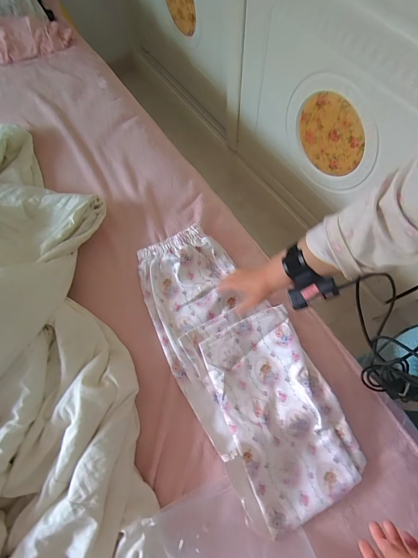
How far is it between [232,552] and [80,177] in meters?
0.87

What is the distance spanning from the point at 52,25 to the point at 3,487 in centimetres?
137.6

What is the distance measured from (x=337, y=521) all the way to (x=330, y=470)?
83mm

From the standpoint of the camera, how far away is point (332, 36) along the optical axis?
64.0 centimetres

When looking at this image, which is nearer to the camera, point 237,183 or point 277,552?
point 277,552

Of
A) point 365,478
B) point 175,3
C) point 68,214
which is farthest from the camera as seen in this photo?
point 175,3

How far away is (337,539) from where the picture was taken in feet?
1.60

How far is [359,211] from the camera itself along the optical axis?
0.36 meters

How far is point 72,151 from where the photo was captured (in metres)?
0.79

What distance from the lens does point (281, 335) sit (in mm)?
581

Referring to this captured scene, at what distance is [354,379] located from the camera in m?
0.59

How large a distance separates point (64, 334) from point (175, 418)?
276 millimetres

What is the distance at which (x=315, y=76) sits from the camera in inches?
29.48

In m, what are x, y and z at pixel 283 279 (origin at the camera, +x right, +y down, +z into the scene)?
(0.122, 0.000, 0.472)

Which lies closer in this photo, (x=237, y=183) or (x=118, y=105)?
(x=118, y=105)

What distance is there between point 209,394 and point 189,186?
0.52 metres

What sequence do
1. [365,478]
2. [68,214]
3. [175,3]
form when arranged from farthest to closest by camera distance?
[175,3]
[68,214]
[365,478]

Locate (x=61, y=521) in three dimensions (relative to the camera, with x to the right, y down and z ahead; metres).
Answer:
(-0.225, 0.369, 0.416)

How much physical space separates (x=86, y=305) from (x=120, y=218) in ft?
0.77

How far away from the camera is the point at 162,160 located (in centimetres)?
77.2

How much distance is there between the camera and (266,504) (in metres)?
0.48

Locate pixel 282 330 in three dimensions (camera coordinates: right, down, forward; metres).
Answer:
(0.149, 0.107, 0.582)

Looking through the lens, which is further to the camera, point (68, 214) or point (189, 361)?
point (68, 214)
